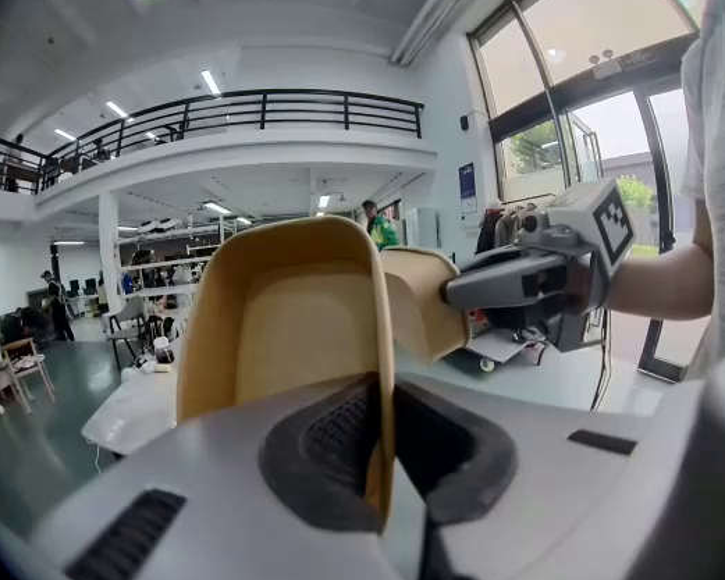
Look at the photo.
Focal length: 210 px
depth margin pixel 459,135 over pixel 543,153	24.1 inches
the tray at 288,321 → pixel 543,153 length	118.8 inches
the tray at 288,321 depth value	6.0 inches
